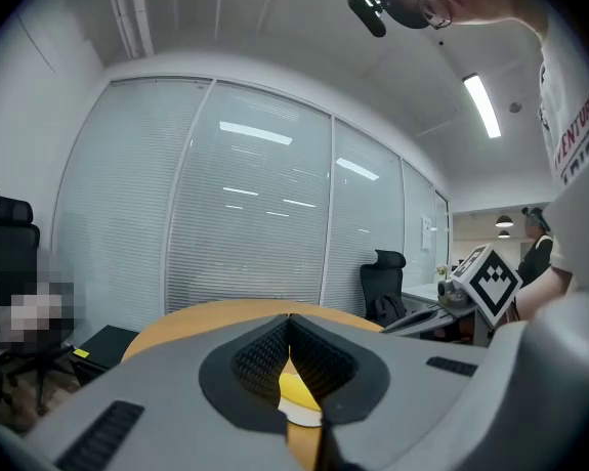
**Question:** How far does the camera sit from the spot at pixel x=376, y=327, in feet? Tell me briefly.
**Answer:** About 2.1 feet.

**Question:** Compute the depth difference, the spot at pixel x=335, y=122 minus the spot at pixel x=161, y=207. Report lengths in feet. Tell me briefly.
**Answer:** by 1.8 feet

**Question:** The spot at pixel x=370, y=140 closer than 2.1 feet to the lens?
**Answer:** no

